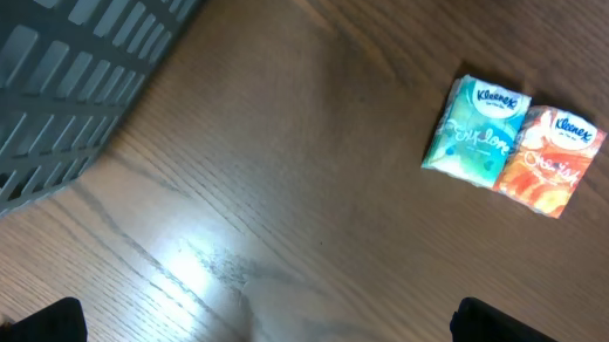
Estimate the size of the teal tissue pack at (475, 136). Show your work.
True size ≈ 7.3 cm
Opposite edges: (460, 178), (494, 84)
Size in pixels = √((494 - 460)² + (178 - 84)²) = 100 px
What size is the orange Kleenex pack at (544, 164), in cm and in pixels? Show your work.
True size ≈ 7.3 cm
Opposite edges: (525, 203), (572, 113)
Size in pixels = √((572 - 525)² + (203 - 113)²) = 102 px
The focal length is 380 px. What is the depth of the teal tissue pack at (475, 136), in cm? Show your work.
Distance from the camera = focal length · true size / size in pixels = 380 · 7.3 / 100 = 27.7 cm
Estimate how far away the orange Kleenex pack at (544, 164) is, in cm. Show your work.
Distance from the camera = focal length · true size / size in pixels = 380 · 7.3 / 102 = 27.2 cm
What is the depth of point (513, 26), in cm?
30.2
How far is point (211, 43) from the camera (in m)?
0.32
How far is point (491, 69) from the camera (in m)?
0.31
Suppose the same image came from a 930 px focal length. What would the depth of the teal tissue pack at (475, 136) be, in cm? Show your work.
Distance from the camera = focal length · true size / size in pixels = 930 · 7.3 / 100 = 67.9 cm
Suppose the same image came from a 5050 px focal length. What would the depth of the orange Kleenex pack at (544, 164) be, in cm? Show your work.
Distance from the camera = focal length · true size / size in pixels = 5050 · 7.3 / 102 = 361.4 cm
